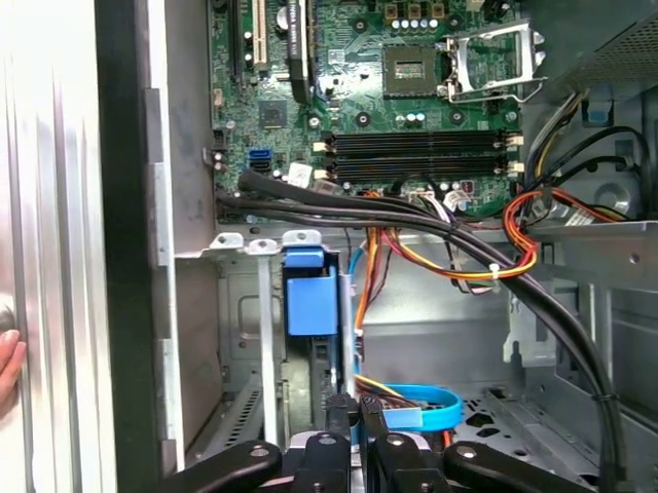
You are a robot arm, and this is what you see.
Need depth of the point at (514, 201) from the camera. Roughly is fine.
295 mm
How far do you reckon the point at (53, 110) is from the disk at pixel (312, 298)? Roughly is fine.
308 mm
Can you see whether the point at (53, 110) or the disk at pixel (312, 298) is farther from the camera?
the point at (53, 110)
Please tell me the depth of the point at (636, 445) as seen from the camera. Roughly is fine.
208 mm
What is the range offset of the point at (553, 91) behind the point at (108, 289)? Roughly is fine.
141 mm
